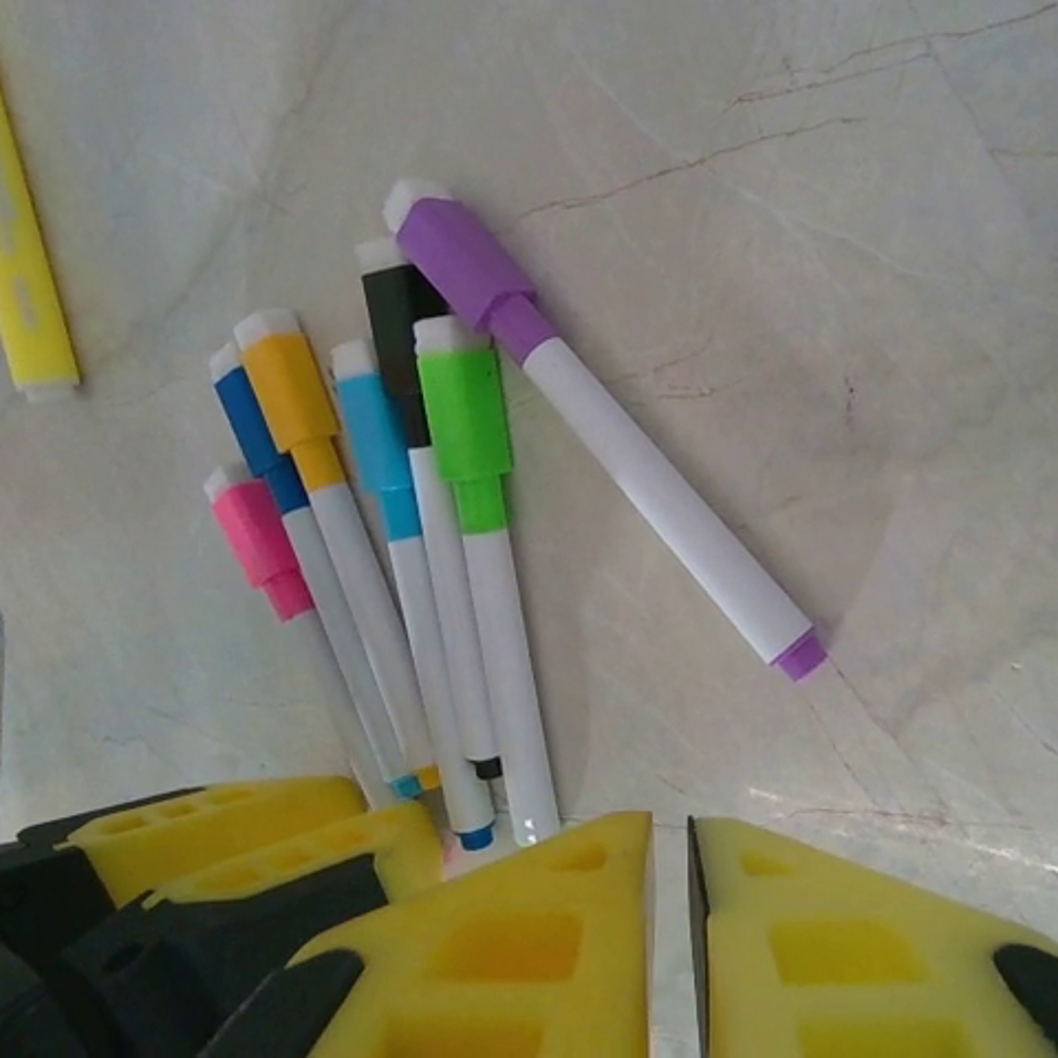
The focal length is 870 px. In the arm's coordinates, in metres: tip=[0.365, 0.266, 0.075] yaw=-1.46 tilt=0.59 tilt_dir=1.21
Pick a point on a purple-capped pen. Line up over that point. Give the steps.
Purple-capped pen: pixel (437, 230)
Where the gripper would land: (858, 677)
Error right in the picture ≈ -0.074 m
Error up in the picture ≈ 0.075 m
Picture right, in the arm's axes = (cos(yaw), sin(yaw)) = (cos(-1.46), sin(-1.46)) = (0.111, -0.994)
Picture up, in the arm's axes = (-sin(yaw), cos(yaw)) = (0.994, 0.111)
Move = error right · picture right + error up · picture up = -0.074 · (0.111, -0.994) + 0.075 · (0.994, 0.111) = (0.066, 0.082) m
Goal = tip + move = (0.365, 0.266) + (0.066, 0.082) = (0.431, 0.348) m
Length of the move = √(0.066² + 0.082²) = 0.105 m
Lined up already (within 0.02 m)? 0.105 ≥ 0.02, so no
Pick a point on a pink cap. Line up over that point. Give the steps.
Pink cap: pixel (245, 512)
Where the gripper would land: (858, 677)
Error right in the picture ≈ -0.147 m
Error up in the picture ≈ 0.017 m
Picture right, in the arm's axes = (cos(yaw), sin(yaw)) = (cos(-1.46), sin(-1.46)) = (0.111, -0.994)
Picture up, in the arm's axes = (-sin(yaw), cos(yaw)) = (0.994, 0.111)
Move = error right · picture right + error up · picture up = -0.147 · (0.111, -0.994) + 0.017 · (0.994, 0.111) = (0.001, 0.148) m
Goal = tip + move = (0.365, 0.266) + (0.001, 0.148) = (0.366, 0.414) m
Length of the move = √(0.001² + 0.148²) = 0.148 m
Lined up already (within 0.02 m)? 0.148 ≥ 0.02, so no
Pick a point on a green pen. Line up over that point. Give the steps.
Green pen: pixel (461, 386)
Where the gripper would land: (858, 677)
Error right in the picture ≈ -0.073 m
Error up in the picture ≈ 0.047 m
Picture right, in the arm's axes = (cos(yaw), sin(yaw)) = (cos(-1.46), sin(-1.46)) = (0.111, -0.994)
Picture up, in the arm's axes = (-sin(yaw), cos(yaw)) = (0.994, 0.111)
Move = error right · picture right + error up · picture up = -0.073 · (0.111, -0.994) + 0.047 · (0.994, 0.111) = (0.039, 0.078) m
Goal = tip + move = (0.365, 0.266) + (0.039, 0.078) = (0.404, 0.344) m
Length of the move = √(0.039² + 0.078²) = 0.087 m
Lined up already (within 0.02 m)? 0.087 ≥ 0.02, so no
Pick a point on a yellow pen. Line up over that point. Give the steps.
Yellow pen: pixel (5, 241)
Where the gripper would land: (858, 677)
Error right in the picture ≈ -0.241 m
Error up in the picture ≈ 0.086 m
Picture right, in the arm's axes = (cos(yaw), sin(yaw)) = (cos(-1.46), sin(-1.46)) = (0.111, -0.994)
Picture up, in the arm's axes = (-sin(yaw), cos(yaw)) = (0.994, 0.111)
Move = error right · picture right + error up · picture up = -0.241 · (0.111, -0.994) + 0.086 · (0.994, 0.111) = (0.059, 0.249) m
Goal = tip + move = (0.365, 0.266) + (0.059, 0.249) = (0.424, 0.515) m
Length of the move = √(0.059² + 0.249²) = 0.256 m
Lined up already (within 0.02 m)? 0.256 ≥ 0.02, so no
